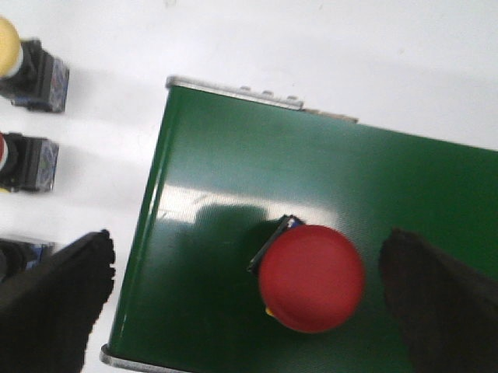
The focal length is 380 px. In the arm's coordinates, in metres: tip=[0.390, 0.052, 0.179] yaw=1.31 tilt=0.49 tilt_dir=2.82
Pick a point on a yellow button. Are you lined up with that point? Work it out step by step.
Yellow button: at (9, 36)
Spot straight below the gripper: (238, 252)
Offset right in the picture ≈ -0.128 m
Offset up in the picture ≈ 0.113 m
Picture right, in the arm's axes = (cos(yaw), sin(yaw)) = (cos(1.31), sin(1.31)) = (0.258, 0.966)
Picture up, in the arm's axes = (-sin(yaw), cos(yaw)) = (-0.966, 0.258)
Move = offset right × picture right + offset up × picture up = -0.128 × (0.258, 0.966) + 0.113 × (-0.966, 0.258) = (-0.142, -0.094) m
Target = tip + move = (0.390, 0.052) + (-0.142, -0.094) = (0.248, -0.042) m
Distance to move = √((-0.142)² + (-0.094)²) = 0.170 m
Lined up (within 0.02 m)? 0.170 ≥ 0.02, so no
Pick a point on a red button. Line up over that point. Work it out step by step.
Red button: at (312, 272)
Spot straight below the gripper: (238, 252)
Offset right in the picture ≈ 0.025 m
Offset up in the picture ≈ -0.001 m
Picture right, in the arm's axes = (cos(yaw), sin(yaw)) = (cos(1.31), sin(1.31)) = (0.258, 0.966)
Picture up, in the arm's axes = (-sin(yaw), cos(yaw)) = (-0.966, 0.258)
Move = offset right × picture right + offset up × picture up = 0.025 × (0.258, 0.966) + (-0.001) × (-0.966, 0.258) = (0.007, 0.024) m
Target = tip + move = (0.390, 0.052) + (0.007, 0.024) = (0.397, 0.076) m
Distance to move = √(0.007² + 0.024²) = 0.025 m
Already lined up (within 0.02 m)? 0.025 ≥ 0.02, so no
